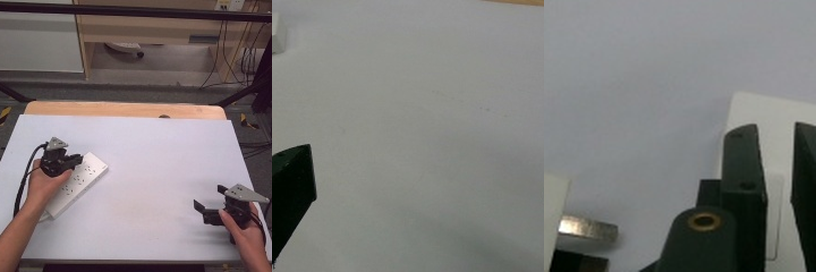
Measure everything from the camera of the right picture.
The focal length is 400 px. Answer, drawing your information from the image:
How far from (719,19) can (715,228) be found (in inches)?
6.52

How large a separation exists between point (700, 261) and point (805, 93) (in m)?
0.14

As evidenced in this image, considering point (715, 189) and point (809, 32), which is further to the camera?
point (809, 32)

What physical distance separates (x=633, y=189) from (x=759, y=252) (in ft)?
0.29

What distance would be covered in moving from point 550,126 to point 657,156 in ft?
0.15

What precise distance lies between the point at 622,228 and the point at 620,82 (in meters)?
0.07

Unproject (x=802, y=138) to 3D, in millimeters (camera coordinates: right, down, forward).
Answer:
(30, 0, 94)

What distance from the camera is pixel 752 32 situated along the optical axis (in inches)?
8.20

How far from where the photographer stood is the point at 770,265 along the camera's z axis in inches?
4.54

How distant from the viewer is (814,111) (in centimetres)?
14.7

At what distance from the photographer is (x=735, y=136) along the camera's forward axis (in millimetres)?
98

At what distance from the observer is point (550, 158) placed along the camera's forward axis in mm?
166

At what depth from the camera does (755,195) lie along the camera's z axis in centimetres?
7.5

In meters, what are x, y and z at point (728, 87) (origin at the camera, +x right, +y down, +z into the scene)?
(0.023, -0.022, 0.187)

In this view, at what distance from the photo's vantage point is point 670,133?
0.17 m

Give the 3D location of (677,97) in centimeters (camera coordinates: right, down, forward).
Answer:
(0.0, -1.8, 18.4)

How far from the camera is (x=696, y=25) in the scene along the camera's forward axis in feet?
0.69

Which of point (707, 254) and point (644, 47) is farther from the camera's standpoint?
point (644, 47)

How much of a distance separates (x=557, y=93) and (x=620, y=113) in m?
0.03

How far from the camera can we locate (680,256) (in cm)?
6.2

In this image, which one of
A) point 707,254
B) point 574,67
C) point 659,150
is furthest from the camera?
point 574,67

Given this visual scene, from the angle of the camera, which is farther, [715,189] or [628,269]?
[628,269]

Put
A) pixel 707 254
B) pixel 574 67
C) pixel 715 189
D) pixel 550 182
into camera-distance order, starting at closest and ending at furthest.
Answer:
1. pixel 707 254
2. pixel 715 189
3. pixel 550 182
4. pixel 574 67
